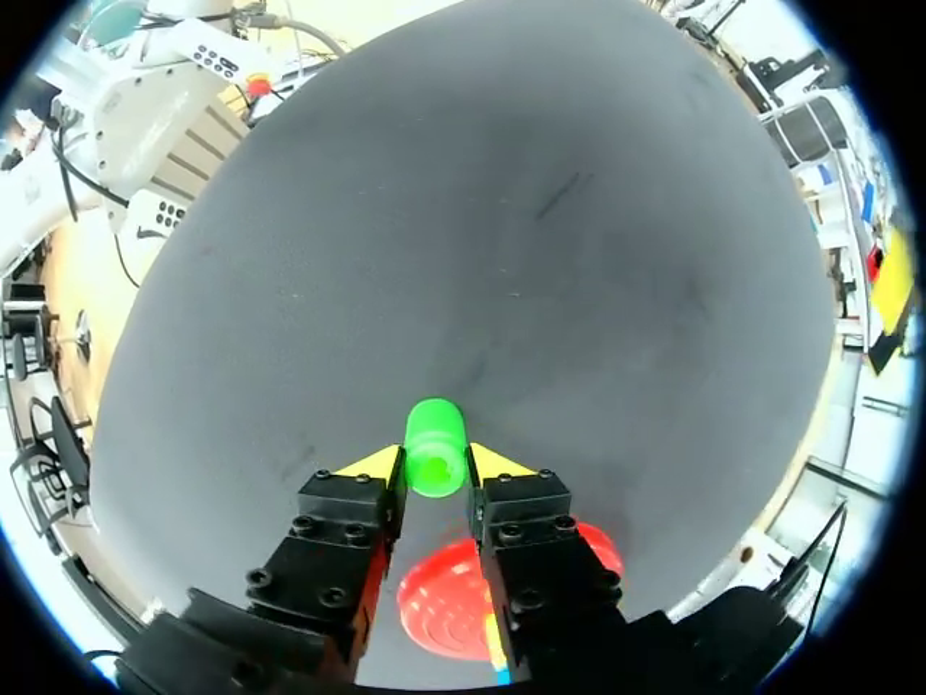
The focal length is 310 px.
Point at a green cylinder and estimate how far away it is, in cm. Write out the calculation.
Pixel: (436, 427)
Edge pixels: (405, 448), (465, 448)
Size in pixels = 465 - 405 = 60 px
Real size: about 2.1 cm
Depth = focal length * real size / size in pixels = 310 * 2.1 / 60 = 10.8 cm
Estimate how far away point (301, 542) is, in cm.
5.6
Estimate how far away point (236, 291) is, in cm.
15.8
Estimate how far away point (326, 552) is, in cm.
5.5
